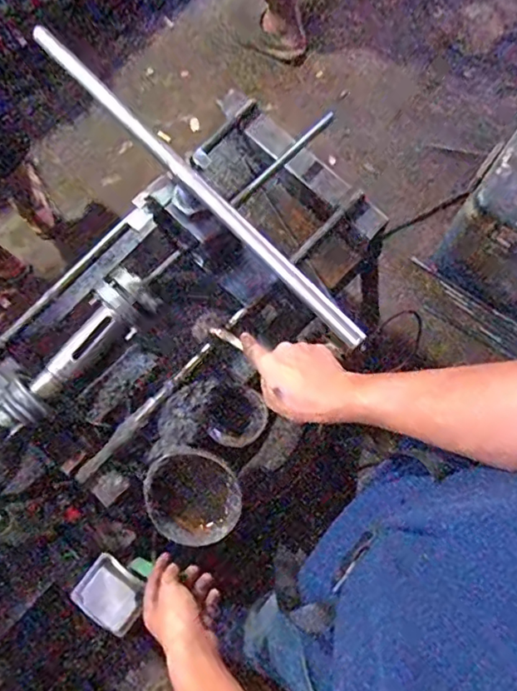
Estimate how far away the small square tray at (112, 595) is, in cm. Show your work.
Opposite edges: (85, 573), (139, 617)
True size: about 9.0 cm
Apparent size = sqrt((139 - 85)^2 + (617 - 573)^2) = 70 px
Focal length: about 550 px
Depth = focal length * true size / apparent size = 550 * 9.0 / 70 = 70.7 cm
